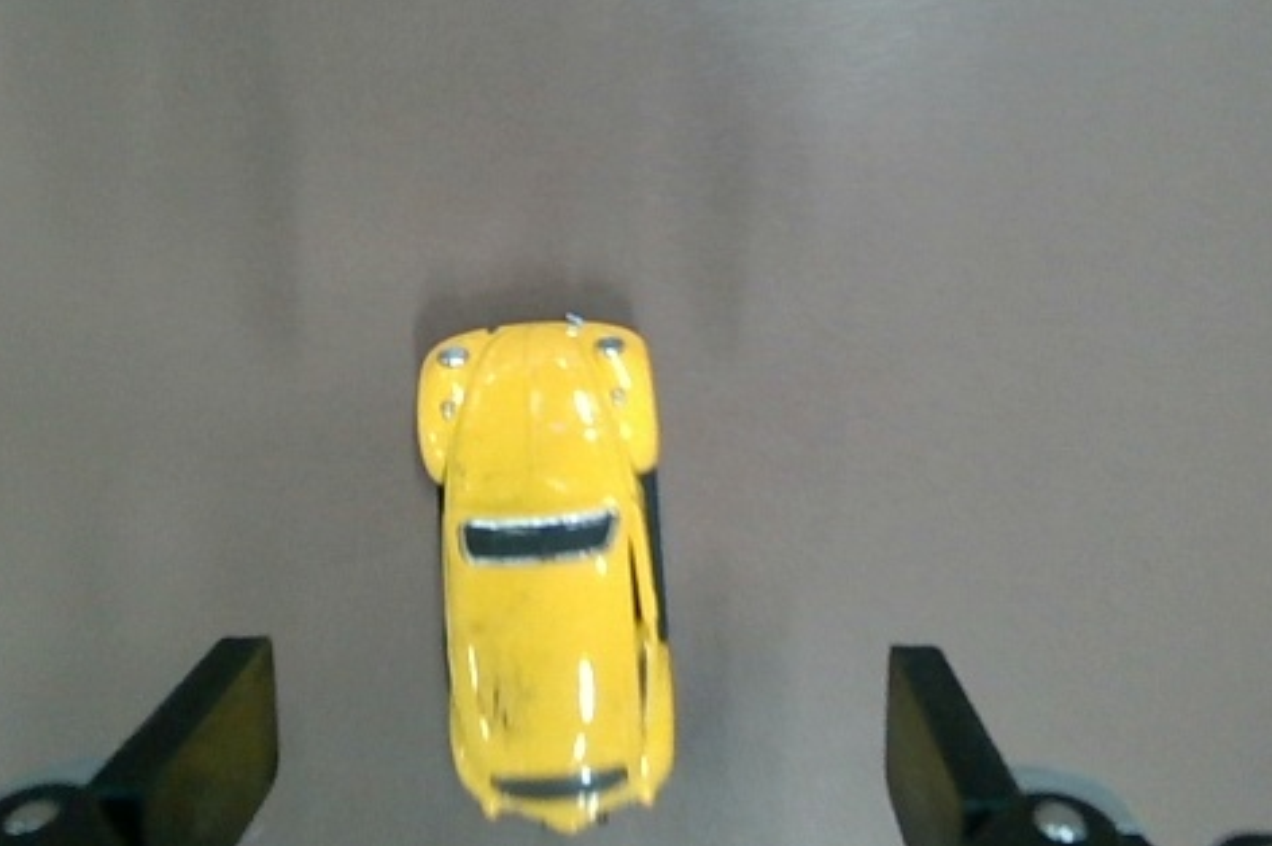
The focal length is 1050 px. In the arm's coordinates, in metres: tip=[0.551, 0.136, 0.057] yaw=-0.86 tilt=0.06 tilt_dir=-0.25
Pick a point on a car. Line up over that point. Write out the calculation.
Car: pixel (548, 569)
Where the gripper would land: (591, 598)
Error right in the image ≈ -0.007 m
Error up in the image ≈ 0.005 m
Image right, in the arm's axes = (cos(yaw), sin(yaw)) = (cos(-0.86), sin(-0.86)) = (0.652, -0.758)
Image up, in the arm's axes = (-sin(yaw), cos(yaw)) = (0.758, 0.652)
Move = error right · image right + error up · image up = -0.007 · (0.652, -0.758) + 0.005 · (0.758, 0.652) = (-0.001, 0.009) m
Goal = tip + move = (0.551, 0.136) + (-0.001, 0.009) = (0.550, 0.145) m
Length of the move = √((-0.001)² + 0.009²) = 0.009 m
Lined up before the move (within 0.02 m)? 0.009 < 0.02, so yes
